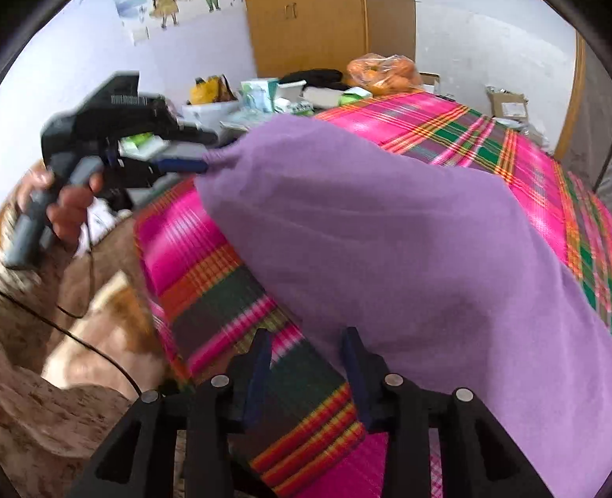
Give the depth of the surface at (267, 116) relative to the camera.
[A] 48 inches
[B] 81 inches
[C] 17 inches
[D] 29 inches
D
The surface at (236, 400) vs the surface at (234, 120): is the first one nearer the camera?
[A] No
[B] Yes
B
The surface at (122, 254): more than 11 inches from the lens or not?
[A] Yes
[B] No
A
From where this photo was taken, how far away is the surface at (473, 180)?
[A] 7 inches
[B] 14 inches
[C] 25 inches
A
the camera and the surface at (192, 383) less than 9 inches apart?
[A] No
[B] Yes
B
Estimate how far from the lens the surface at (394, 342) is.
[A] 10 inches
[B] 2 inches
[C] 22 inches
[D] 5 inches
D
